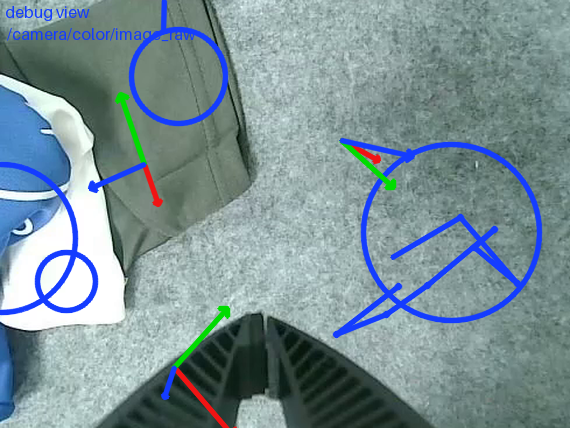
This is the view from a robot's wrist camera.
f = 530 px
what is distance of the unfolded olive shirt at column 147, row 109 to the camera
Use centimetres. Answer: 22.6 cm
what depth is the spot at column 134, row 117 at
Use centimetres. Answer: 22.7 cm
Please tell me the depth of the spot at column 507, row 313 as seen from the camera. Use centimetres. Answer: 23.3 cm
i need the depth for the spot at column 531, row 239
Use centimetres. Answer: 22.9 cm
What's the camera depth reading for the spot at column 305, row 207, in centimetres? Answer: 23.1 cm
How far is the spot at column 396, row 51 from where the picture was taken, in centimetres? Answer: 22.1 cm
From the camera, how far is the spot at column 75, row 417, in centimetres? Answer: 24.8 cm
